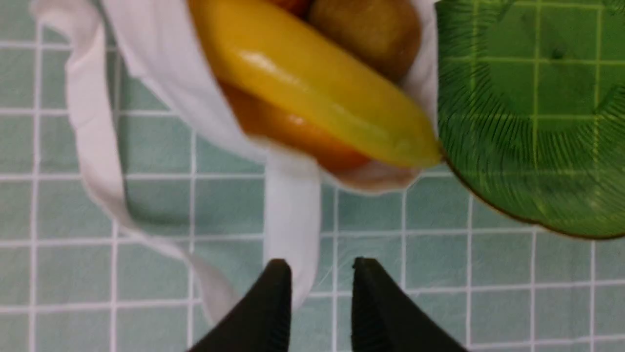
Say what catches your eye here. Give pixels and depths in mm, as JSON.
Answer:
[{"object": "green tiled table", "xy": [488, 302], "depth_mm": 312}, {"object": "small white cloth bag", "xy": [156, 74], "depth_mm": 230}, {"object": "long curved yellow banana", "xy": [303, 88], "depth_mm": 192}]

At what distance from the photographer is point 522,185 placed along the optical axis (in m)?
0.311

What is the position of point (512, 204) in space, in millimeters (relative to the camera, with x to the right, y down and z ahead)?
(131, 15, 293)

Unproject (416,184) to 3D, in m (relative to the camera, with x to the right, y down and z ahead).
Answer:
(0.070, 0.002, 0.304)

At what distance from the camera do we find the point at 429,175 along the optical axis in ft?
1.002

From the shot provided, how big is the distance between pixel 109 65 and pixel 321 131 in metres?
0.150

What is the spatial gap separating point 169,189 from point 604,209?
294 mm

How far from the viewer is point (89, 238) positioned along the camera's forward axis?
0.911 feet

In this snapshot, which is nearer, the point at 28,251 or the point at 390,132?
the point at 390,132

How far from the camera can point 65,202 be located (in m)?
0.276

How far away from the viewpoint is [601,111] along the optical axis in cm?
32.2

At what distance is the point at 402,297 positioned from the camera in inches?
3.65

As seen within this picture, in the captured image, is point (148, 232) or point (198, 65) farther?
point (148, 232)

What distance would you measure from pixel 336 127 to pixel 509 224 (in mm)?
179

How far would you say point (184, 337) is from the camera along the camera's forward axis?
0.936 feet

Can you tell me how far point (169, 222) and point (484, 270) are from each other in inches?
8.55

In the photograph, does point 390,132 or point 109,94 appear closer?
point 390,132

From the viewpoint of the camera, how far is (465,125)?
1.008 ft
